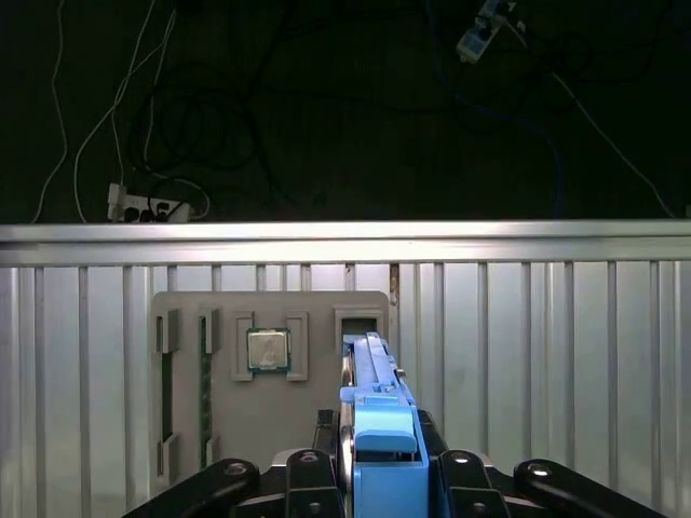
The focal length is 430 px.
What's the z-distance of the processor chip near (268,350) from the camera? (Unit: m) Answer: 0.362 m
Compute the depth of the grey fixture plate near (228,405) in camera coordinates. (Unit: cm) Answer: 37.4 cm
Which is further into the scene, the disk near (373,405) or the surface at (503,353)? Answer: the surface at (503,353)
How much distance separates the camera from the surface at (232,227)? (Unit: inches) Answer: 15.0 in
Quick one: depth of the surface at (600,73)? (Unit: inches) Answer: 48.8 in
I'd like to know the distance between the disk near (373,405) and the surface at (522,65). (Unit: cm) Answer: 135.8 cm
